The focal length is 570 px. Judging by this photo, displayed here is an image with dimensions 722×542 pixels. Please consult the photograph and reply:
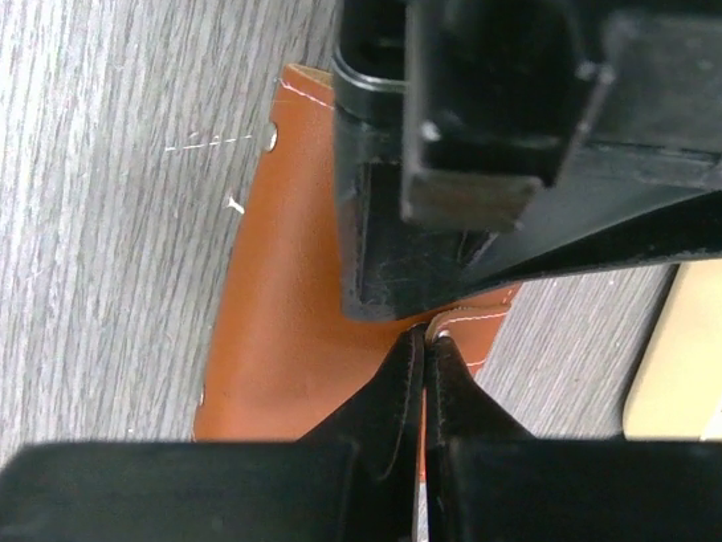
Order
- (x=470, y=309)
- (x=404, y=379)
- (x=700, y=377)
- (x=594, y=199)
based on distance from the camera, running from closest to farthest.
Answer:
(x=594, y=199)
(x=404, y=379)
(x=470, y=309)
(x=700, y=377)

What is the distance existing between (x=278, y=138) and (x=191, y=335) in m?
0.061

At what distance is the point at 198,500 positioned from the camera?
1.30 inches

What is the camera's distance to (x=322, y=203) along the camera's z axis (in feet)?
0.416

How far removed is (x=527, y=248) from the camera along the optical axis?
96mm

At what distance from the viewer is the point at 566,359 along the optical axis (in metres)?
0.207

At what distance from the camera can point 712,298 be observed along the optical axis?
187 mm

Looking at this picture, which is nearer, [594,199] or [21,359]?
[594,199]

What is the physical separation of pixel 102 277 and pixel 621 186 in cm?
11.9

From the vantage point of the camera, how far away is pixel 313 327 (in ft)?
0.458

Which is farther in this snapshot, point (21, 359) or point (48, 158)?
point (21, 359)

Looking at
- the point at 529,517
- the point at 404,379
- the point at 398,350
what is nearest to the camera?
the point at 529,517

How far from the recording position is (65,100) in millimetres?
124

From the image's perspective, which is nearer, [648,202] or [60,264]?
[648,202]

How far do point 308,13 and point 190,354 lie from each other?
0.092 metres

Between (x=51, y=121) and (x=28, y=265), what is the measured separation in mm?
34

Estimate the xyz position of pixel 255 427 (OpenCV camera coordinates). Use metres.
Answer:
(-0.027, 0.041, 0.153)

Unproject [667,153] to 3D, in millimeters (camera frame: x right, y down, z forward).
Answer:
(28, -11, 50)

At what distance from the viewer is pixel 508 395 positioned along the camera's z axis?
20.6 cm

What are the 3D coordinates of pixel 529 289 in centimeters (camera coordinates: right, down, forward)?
(5.6, 0.6, 18.4)

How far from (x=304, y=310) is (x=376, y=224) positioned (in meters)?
0.053

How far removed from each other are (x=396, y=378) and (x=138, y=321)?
3.06 inches

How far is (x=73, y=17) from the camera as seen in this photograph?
11.7cm
